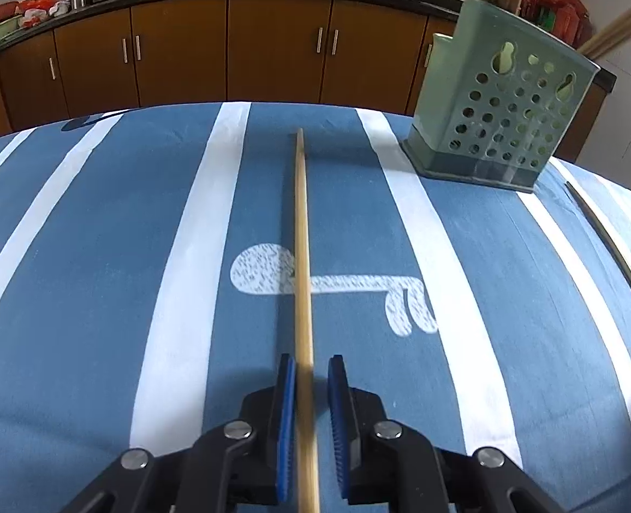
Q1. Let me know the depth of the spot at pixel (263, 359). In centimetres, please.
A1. About 13.1 centimetres.

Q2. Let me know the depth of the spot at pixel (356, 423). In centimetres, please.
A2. About 8.0 centimetres.

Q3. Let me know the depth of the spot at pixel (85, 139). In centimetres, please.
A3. About 24.9 centimetres.

